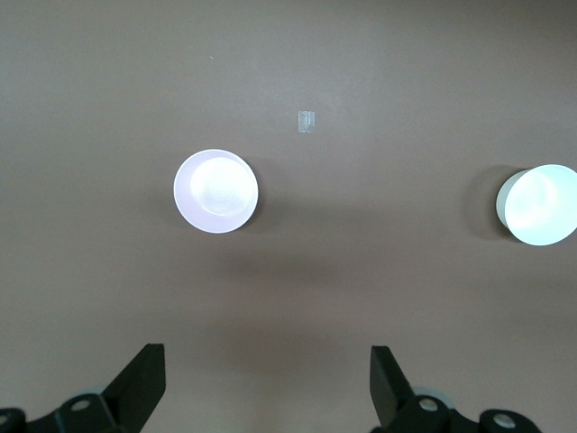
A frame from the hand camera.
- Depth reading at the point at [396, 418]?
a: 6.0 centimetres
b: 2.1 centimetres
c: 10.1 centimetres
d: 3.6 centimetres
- c
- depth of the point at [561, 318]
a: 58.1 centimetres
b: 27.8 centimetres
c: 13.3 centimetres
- a
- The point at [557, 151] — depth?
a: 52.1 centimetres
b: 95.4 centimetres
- a
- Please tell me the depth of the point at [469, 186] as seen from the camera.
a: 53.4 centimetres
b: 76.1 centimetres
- a
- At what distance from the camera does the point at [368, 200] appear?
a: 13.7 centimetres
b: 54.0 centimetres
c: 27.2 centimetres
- b
